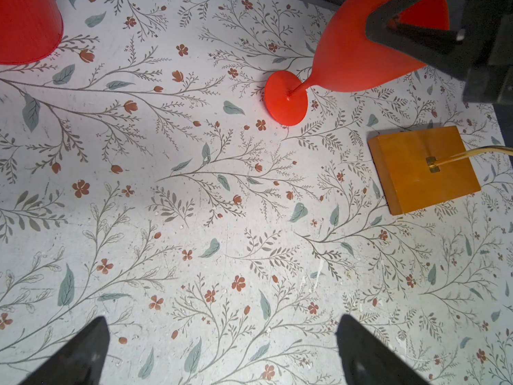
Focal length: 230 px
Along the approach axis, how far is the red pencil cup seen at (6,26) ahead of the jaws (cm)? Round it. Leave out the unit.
19
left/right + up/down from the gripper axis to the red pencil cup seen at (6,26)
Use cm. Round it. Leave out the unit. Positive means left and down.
[19, -12]
